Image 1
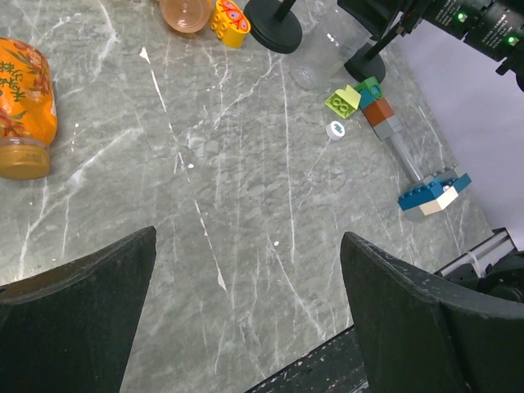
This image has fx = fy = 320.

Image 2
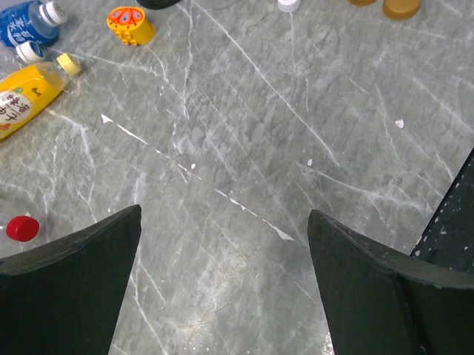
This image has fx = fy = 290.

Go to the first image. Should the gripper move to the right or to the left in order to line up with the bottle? left
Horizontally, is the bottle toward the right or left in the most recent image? left
